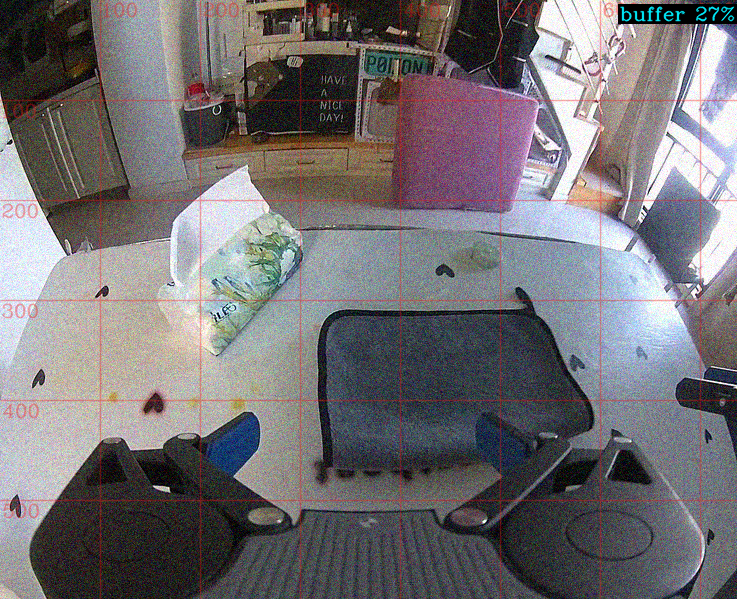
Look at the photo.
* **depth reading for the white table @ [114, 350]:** 35 cm.
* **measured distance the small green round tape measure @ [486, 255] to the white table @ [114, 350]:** 53 cm.
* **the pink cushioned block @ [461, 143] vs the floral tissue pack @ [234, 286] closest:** The floral tissue pack.
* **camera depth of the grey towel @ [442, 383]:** 36 cm.
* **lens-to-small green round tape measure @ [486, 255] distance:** 48 cm.
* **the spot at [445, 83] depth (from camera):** 126 cm.
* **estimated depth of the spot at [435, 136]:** 146 cm.
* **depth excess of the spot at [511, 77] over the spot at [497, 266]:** 82 cm.
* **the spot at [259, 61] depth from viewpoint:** 130 cm.
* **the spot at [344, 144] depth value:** 171 cm.
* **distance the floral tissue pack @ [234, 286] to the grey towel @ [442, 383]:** 24 cm.
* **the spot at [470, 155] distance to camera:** 156 cm.
